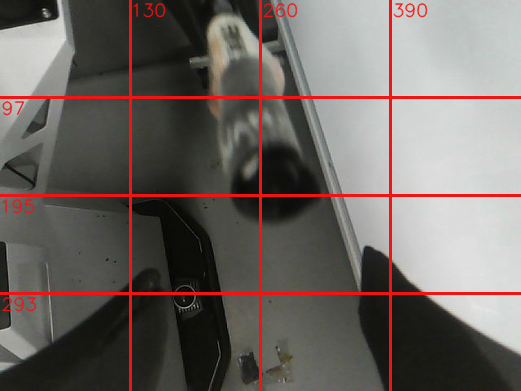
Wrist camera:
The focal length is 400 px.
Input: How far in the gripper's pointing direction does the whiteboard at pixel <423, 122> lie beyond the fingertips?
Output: about 261 mm
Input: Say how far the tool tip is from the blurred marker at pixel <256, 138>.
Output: about 47 mm
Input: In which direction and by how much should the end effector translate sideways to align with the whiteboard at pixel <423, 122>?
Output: 143 mm to the right
